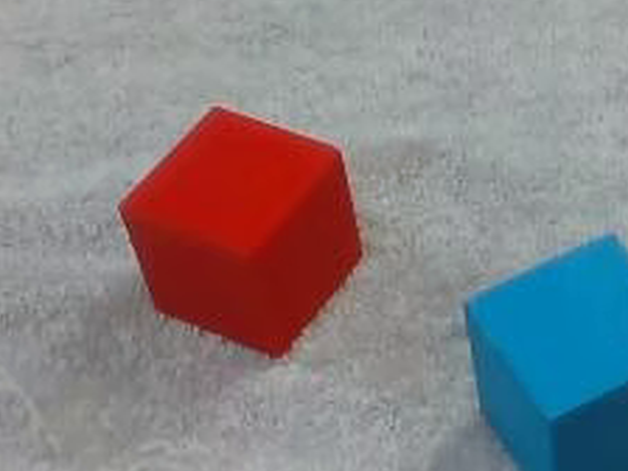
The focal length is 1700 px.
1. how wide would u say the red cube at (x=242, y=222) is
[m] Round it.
Close to 0.05 meters.
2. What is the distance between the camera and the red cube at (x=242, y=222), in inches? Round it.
Looks like 16 inches.
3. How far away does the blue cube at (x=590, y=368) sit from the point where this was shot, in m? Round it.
Somewhere near 0.35 meters.
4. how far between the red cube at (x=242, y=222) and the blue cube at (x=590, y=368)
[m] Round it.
0.09 meters or so.
